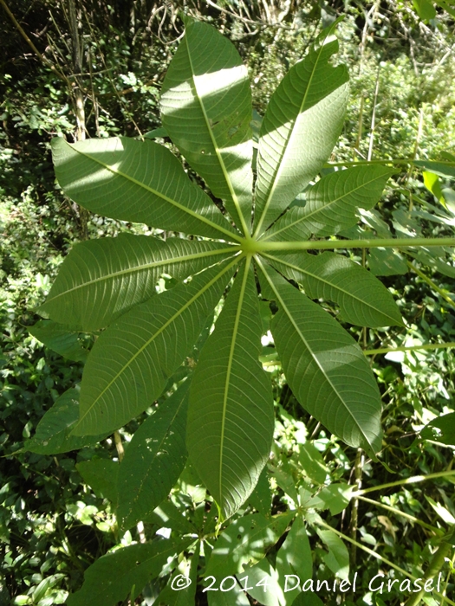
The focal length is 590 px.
The green leaflet @ [230, 400] has a width of 6.5 cm.
The span of the green leaflet @ [230, 400] along its longest direction is 21.0 cm.
